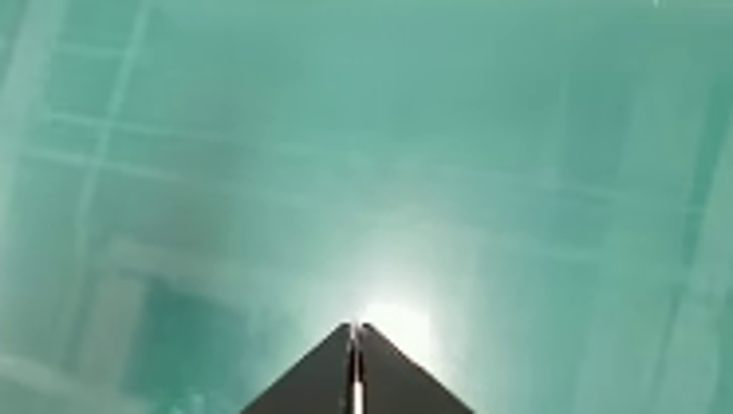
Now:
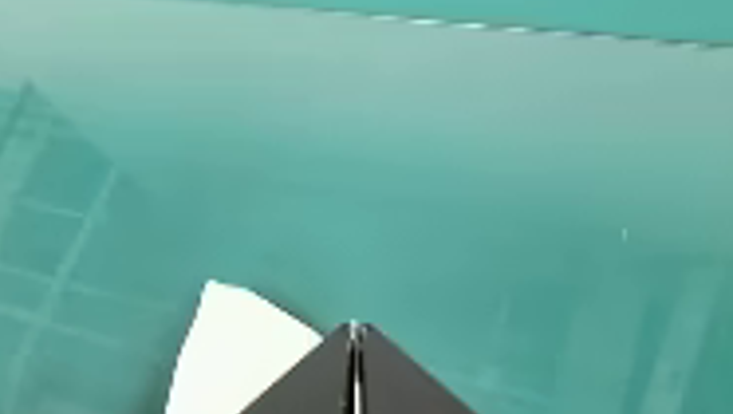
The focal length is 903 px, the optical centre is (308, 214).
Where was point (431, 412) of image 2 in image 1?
on the gripper
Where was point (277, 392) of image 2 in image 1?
on the gripper
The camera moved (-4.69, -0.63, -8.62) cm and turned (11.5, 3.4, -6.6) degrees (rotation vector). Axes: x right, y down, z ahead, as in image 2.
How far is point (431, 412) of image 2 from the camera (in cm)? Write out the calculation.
In image 1: it moves with the camera, so can't triangulate
Depth ≈ 12.6 cm
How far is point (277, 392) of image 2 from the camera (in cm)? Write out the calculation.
In image 1: it moves with the camera, so can't triangulate
Depth ≈ 13.4 cm
